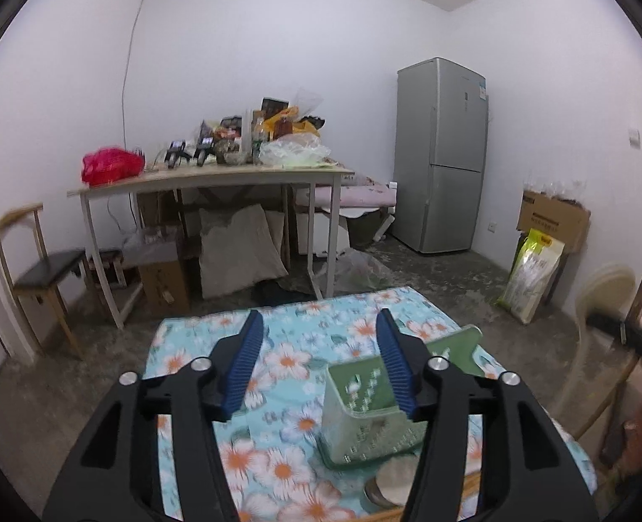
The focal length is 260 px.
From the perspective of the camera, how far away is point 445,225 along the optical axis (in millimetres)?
1988

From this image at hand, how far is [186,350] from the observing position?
375 millimetres

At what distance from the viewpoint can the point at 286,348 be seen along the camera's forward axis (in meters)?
0.39

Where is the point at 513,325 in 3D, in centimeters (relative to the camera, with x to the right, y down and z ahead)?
(114.1, 39.3, 118.5)

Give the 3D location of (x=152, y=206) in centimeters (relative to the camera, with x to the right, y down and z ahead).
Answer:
(-114.1, -35.7, 145.3)

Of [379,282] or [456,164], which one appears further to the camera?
[456,164]

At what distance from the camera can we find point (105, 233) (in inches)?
59.26

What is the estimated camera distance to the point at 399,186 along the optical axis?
7.318ft

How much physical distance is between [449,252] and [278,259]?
155.1cm

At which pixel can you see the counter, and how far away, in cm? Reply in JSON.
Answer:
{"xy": [277, 363], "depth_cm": 35.7}

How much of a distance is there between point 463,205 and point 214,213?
195.8 cm

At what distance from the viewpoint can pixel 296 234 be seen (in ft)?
6.07

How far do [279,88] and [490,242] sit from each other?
2306mm

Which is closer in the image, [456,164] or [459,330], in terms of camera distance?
[459,330]

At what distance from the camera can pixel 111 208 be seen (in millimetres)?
1452

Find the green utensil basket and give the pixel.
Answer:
[371,409]

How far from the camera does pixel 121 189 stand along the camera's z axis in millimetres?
767

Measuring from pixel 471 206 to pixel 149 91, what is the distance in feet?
10.06

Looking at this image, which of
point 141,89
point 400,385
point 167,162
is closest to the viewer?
point 400,385

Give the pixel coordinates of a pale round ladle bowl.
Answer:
(396, 476)
